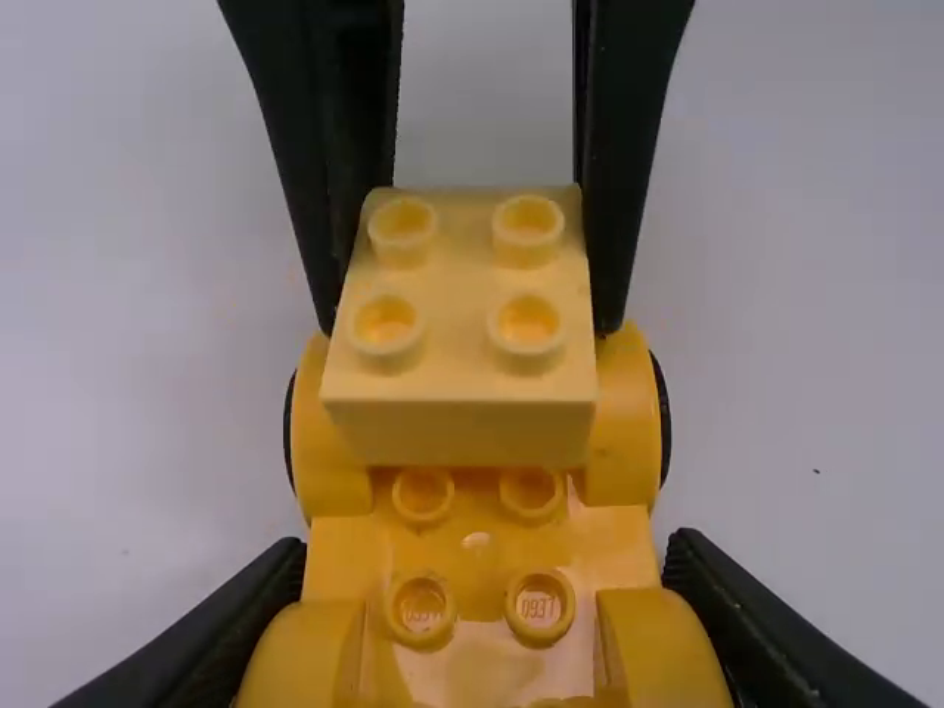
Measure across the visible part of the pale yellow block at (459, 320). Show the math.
True size ≈ 3.9 cm
Edge pixels: (459, 191), (459, 465)
Size in pixels = 465 − 191 = 274 px
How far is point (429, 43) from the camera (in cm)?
20.5
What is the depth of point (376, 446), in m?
0.07
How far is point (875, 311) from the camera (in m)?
0.13
